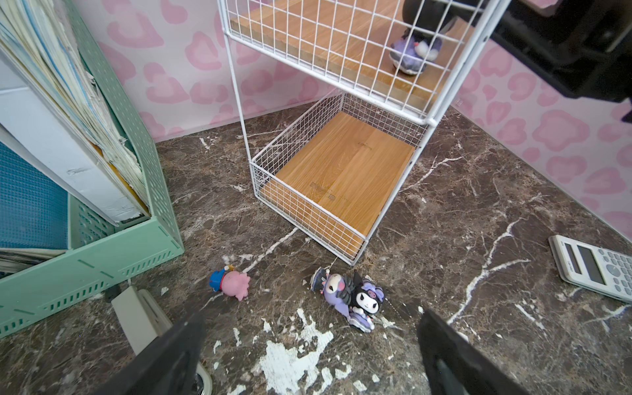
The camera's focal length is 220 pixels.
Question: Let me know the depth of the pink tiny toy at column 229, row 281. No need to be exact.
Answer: Looks like 29 centimeters.

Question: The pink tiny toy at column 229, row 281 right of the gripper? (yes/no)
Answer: No.

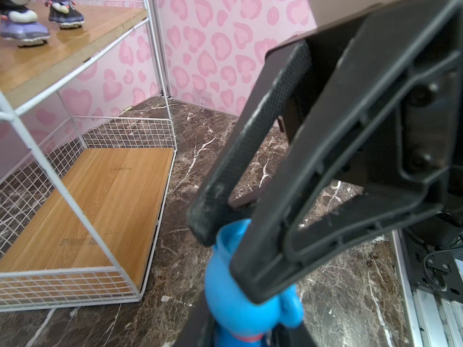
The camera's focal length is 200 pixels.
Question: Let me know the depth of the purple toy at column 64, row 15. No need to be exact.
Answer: Looks like 19 centimeters.

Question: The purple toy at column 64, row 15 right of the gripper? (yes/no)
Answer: No.

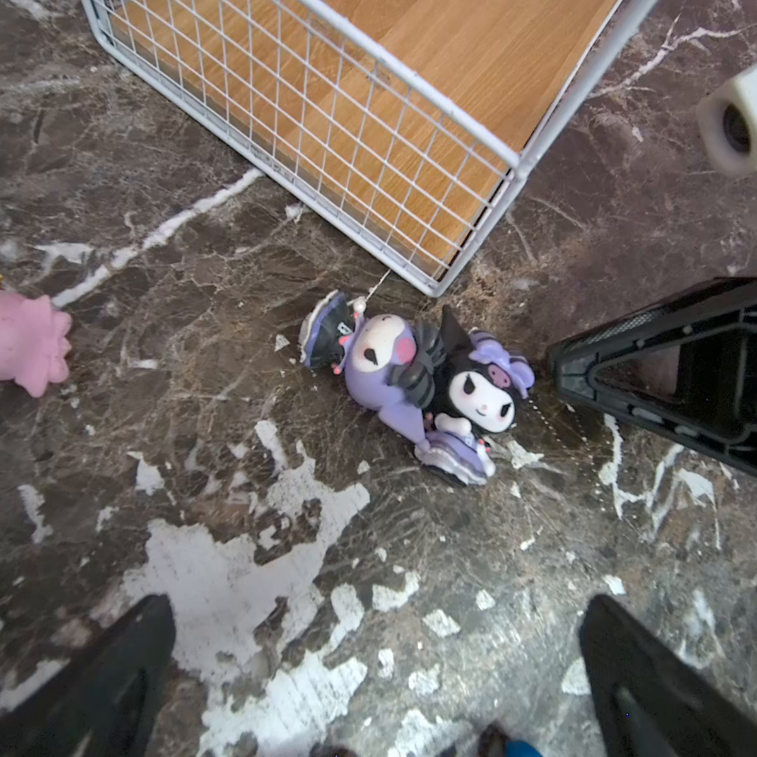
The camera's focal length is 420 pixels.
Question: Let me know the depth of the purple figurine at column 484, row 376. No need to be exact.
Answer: Looks like 17 centimeters.

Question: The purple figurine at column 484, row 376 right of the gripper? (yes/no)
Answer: Yes.

